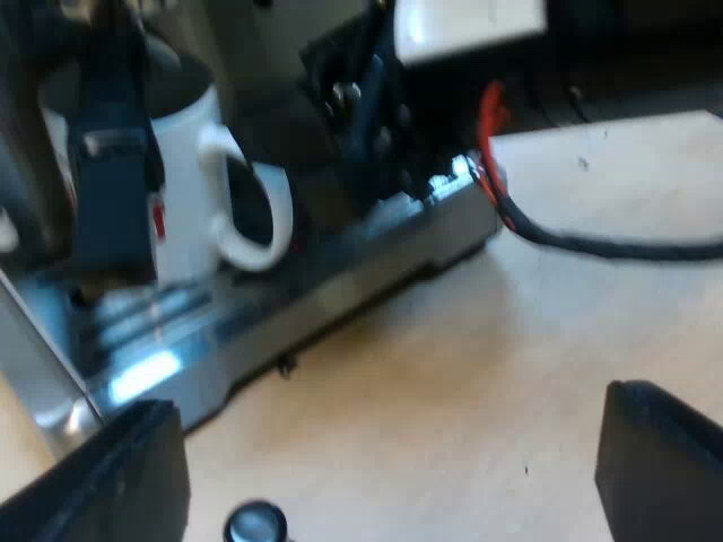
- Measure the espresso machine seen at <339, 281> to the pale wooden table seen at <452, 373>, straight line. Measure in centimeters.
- Best guess: 8.7 centimeters.
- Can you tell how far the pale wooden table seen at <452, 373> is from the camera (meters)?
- Its depth is about 0.405 meters.
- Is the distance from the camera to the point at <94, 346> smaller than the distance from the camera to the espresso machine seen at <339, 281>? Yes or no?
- yes
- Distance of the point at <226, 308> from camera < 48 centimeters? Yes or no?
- yes
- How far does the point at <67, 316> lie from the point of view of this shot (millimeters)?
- Roughly 344 millimeters.
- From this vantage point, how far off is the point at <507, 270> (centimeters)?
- It's about 47.1 centimeters away.
